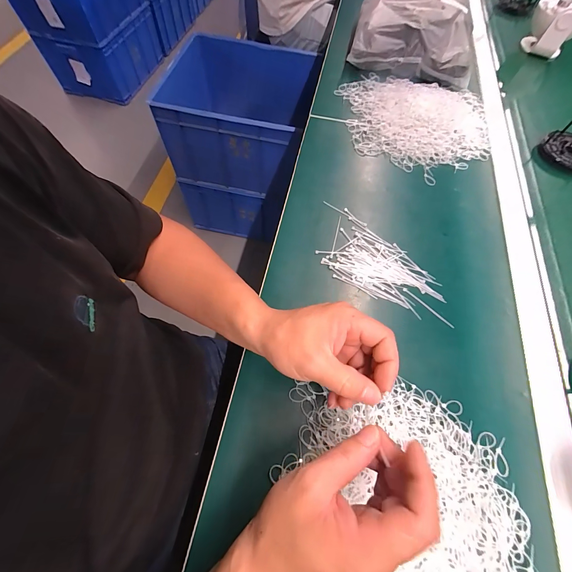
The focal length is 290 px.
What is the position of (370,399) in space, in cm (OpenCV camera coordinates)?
(6.8, 9.1, 23.2)

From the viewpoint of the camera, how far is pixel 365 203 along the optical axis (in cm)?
46.0

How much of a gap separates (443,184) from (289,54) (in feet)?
2.64

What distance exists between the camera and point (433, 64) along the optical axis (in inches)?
23.51

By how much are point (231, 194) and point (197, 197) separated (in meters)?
0.15

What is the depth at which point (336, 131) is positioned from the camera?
0.54 metres

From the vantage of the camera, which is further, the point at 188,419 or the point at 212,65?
the point at 212,65

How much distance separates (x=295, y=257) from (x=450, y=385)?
0.822ft

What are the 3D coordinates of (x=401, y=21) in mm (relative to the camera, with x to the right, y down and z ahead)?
(234, -538, 587)

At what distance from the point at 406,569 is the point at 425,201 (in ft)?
1.50

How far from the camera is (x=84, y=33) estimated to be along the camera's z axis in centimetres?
133.2

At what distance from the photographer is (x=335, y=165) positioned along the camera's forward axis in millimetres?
495

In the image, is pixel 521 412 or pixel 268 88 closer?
pixel 521 412

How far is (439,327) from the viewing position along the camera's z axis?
376 mm

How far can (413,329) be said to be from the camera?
375 mm

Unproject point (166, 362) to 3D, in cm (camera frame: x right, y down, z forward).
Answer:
(-13.2, 8.4, 32.0)

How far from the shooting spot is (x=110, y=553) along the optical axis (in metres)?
0.23

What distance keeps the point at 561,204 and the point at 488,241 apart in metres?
0.18

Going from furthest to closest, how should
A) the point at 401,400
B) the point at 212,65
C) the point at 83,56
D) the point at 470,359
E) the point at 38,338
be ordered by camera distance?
the point at 83,56, the point at 212,65, the point at 470,359, the point at 401,400, the point at 38,338

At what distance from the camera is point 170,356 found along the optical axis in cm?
33.5

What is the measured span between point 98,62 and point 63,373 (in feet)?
6.14

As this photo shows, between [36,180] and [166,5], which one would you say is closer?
[36,180]

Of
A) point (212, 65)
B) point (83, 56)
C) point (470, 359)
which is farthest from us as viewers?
point (83, 56)
